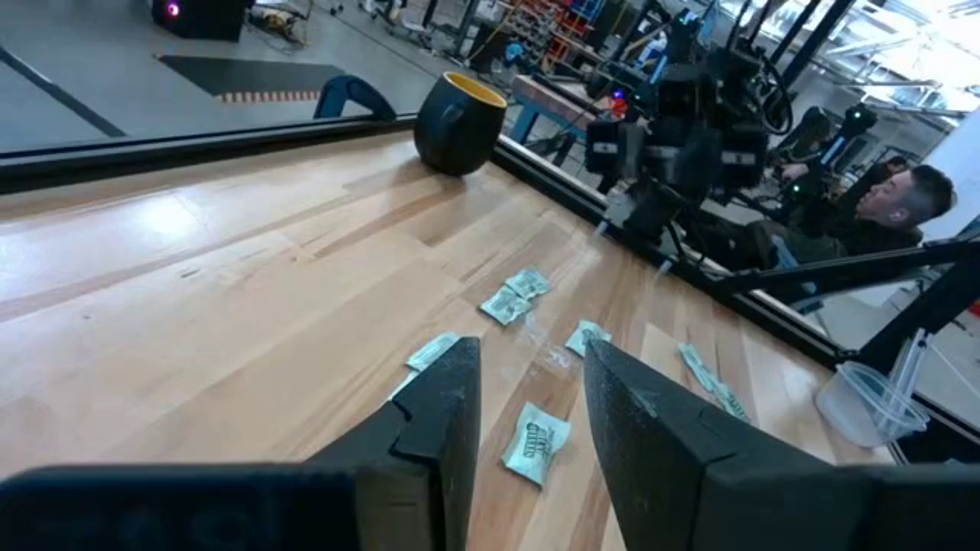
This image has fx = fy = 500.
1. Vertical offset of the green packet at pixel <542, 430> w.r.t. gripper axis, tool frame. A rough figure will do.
153 millimeters down
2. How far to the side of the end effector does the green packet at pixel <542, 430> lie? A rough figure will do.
22 millimeters right
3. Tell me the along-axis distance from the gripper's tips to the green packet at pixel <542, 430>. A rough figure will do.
181 millimeters
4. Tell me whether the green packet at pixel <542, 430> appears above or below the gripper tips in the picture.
below
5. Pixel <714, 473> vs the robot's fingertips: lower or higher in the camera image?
lower
